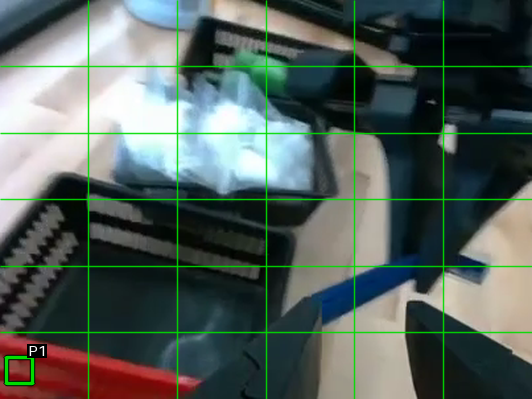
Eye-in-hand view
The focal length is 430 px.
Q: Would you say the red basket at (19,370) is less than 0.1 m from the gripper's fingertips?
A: No
